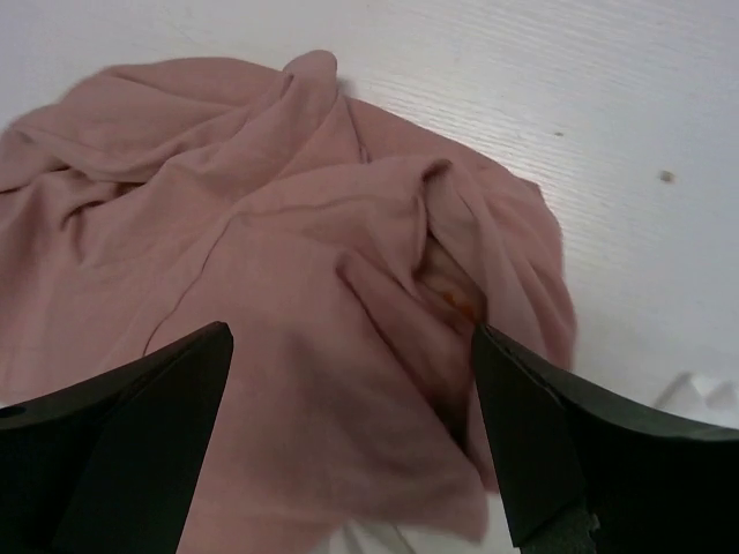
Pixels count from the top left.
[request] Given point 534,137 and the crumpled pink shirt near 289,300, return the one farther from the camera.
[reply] Point 534,137
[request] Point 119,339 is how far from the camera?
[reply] 22.8 centimetres
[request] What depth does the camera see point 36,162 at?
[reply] 25.0 centimetres
